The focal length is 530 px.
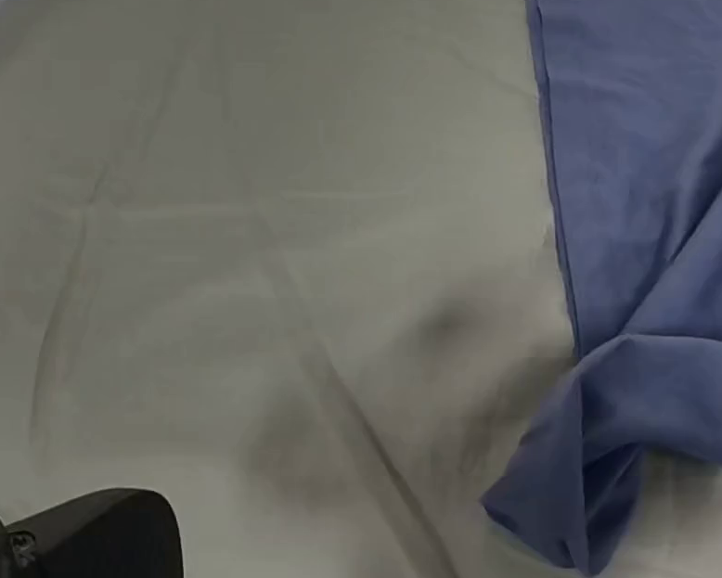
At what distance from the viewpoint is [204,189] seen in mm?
281

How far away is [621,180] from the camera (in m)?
0.224

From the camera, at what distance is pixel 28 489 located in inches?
8.20

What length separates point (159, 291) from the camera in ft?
0.821

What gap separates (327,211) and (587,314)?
0.130 metres

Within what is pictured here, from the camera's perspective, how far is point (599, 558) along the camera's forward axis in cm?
14.8

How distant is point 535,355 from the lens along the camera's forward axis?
193 millimetres

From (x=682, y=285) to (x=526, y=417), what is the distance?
0.278 ft

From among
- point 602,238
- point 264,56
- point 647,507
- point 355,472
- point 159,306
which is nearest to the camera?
point 647,507

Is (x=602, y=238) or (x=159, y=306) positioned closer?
(x=602, y=238)

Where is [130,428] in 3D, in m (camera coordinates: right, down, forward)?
(-0.101, 0.060, 0.214)

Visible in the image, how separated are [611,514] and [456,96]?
225 millimetres

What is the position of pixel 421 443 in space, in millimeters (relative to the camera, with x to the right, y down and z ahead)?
(21, 56, 186)

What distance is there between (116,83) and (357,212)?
0.258 m

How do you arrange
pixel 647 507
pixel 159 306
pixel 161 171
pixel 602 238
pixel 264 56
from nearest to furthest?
1. pixel 647 507
2. pixel 602 238
3. pixel 159 306
4. pixel 161 171
5. pixel 264 56

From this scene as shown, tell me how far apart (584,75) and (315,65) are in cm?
16.9

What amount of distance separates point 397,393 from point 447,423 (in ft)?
0.073

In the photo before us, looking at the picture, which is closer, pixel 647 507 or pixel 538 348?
pixel 647 507

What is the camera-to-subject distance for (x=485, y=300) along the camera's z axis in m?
0.210

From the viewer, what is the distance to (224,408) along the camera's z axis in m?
0.210

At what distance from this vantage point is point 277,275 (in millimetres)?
240

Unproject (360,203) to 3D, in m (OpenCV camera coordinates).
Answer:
(-0.001, -0.041, 0.251)

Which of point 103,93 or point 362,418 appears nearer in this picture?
point 362,418
